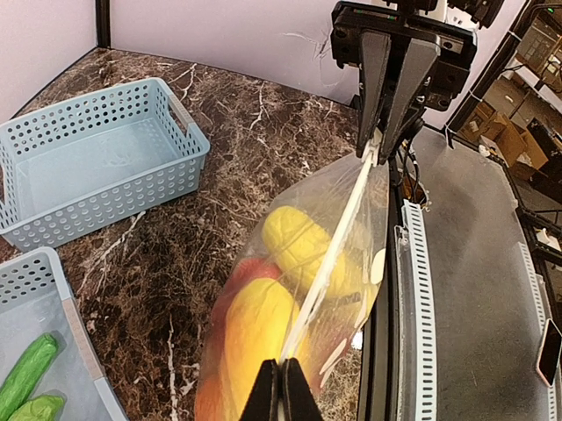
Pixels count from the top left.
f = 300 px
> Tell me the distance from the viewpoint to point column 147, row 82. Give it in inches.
About 17.3 in.
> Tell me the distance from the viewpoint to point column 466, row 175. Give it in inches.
About 25.7 in.
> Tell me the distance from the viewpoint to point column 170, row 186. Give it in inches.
About 15.0 in.
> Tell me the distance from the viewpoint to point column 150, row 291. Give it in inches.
About 13.0 in.
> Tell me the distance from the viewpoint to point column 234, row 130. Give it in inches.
About 20.9 in.
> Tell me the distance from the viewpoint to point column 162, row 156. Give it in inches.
About 17.8 in.
